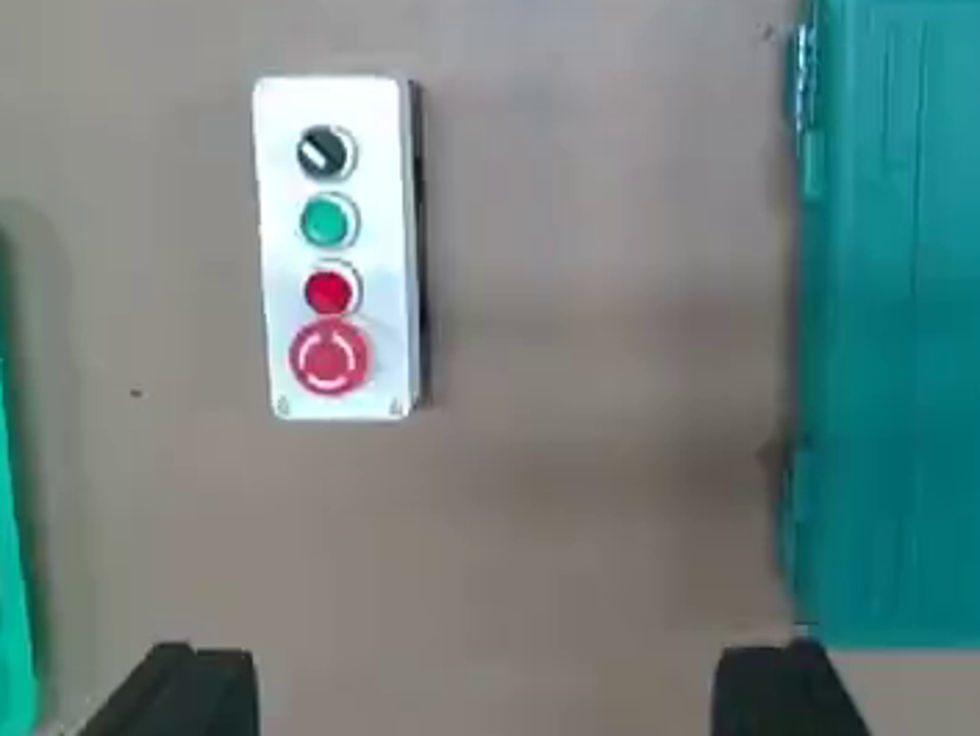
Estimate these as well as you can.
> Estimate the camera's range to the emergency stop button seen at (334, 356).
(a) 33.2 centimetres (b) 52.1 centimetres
b
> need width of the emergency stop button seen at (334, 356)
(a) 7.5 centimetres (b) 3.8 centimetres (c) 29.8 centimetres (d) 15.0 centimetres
b
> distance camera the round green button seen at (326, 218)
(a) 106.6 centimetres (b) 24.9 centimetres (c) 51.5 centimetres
c
